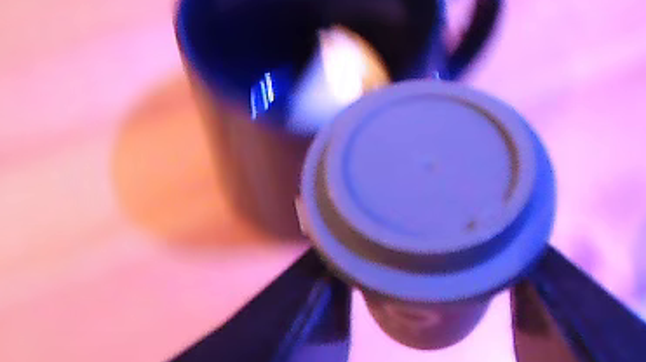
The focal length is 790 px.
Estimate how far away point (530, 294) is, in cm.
10.7
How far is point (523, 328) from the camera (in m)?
0.114
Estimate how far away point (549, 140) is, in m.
0.325
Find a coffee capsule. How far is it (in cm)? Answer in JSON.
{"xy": [429, 187], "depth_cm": 10.6}
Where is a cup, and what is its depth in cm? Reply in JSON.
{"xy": [288, 35], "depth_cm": 30.4}
